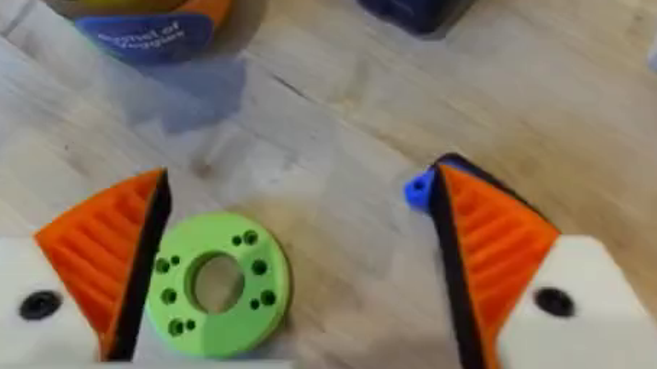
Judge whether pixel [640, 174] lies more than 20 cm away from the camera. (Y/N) Y
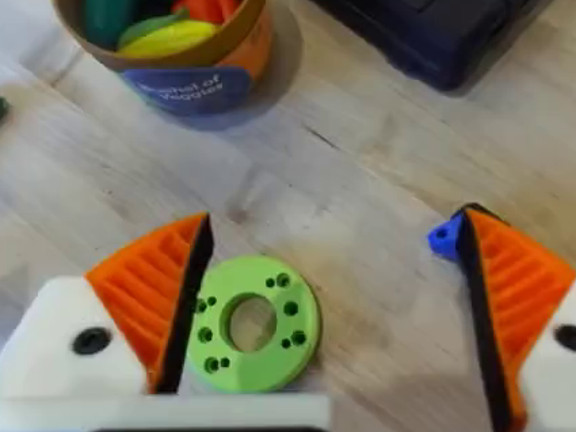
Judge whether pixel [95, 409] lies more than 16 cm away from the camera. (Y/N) N
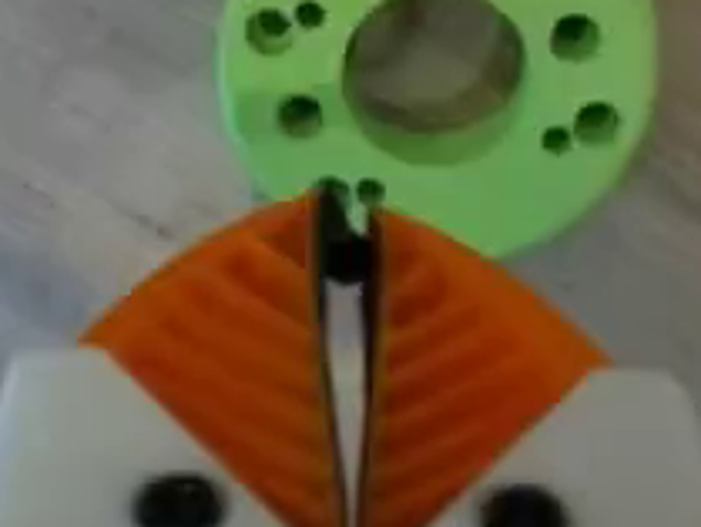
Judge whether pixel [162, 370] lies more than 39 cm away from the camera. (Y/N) N
